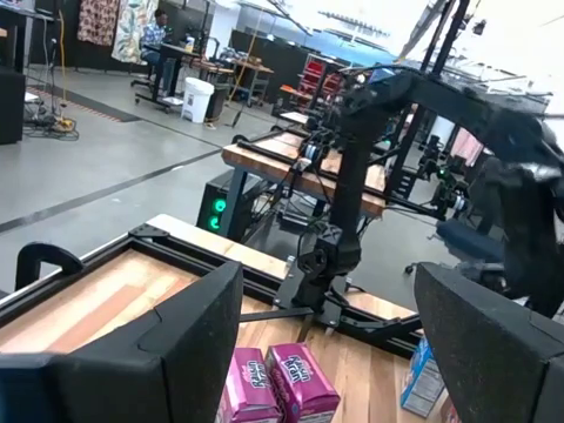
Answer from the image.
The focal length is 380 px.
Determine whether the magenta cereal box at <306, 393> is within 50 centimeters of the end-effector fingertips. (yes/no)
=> Yes
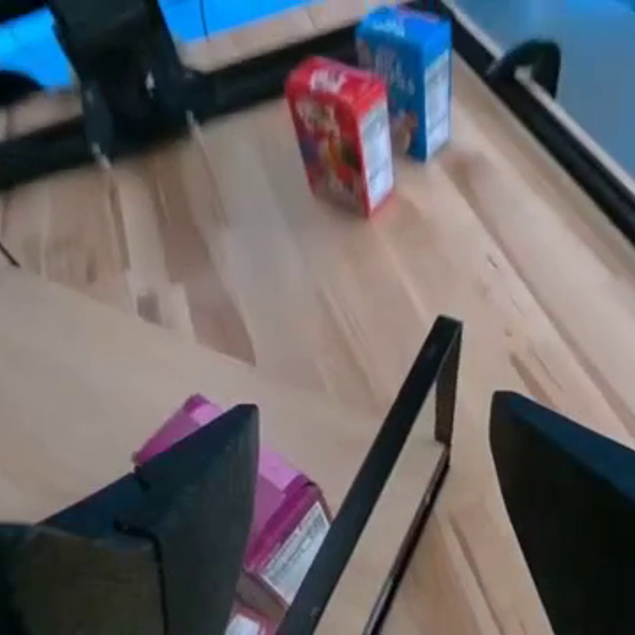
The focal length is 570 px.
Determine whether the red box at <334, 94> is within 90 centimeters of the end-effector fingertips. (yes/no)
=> Yes
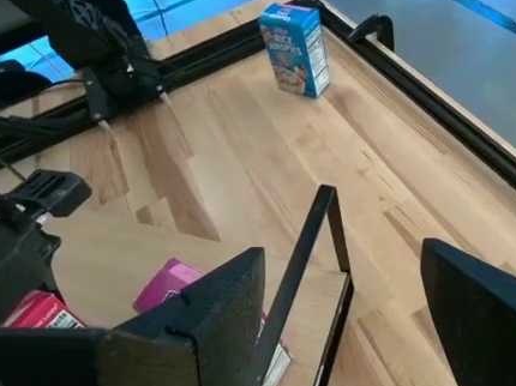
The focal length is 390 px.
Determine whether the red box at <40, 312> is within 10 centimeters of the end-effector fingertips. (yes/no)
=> No
